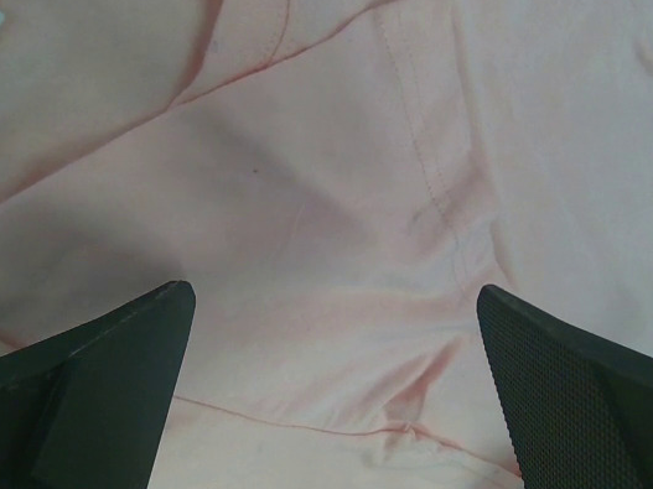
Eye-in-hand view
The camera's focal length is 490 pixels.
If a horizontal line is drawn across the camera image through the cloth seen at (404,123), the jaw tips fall below it.
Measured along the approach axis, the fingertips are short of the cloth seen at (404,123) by 0.07 m.
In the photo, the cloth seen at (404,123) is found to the right of the gripper.
